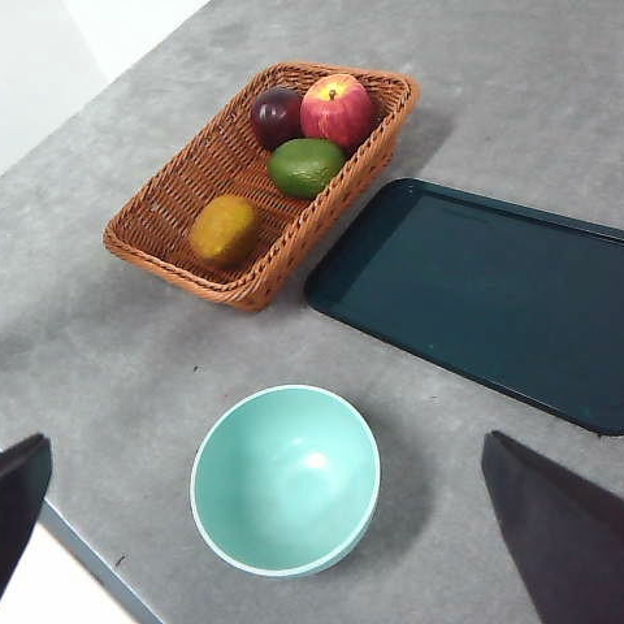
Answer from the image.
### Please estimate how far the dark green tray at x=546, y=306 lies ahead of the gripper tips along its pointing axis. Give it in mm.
Close to 296 mm.

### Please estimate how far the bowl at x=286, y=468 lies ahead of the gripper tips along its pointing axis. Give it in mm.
Close to 237 mm.

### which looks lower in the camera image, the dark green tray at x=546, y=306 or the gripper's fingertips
The gripper's fingertips are lower in the camera image.

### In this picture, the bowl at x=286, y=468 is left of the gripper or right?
Looks like right.

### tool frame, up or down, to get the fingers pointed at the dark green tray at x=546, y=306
You'd move down.

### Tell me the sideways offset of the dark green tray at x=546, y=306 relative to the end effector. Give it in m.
0.203 m right or so.

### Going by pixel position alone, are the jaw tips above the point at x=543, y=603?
Yes.

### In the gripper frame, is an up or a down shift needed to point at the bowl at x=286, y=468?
Move the gripper down.

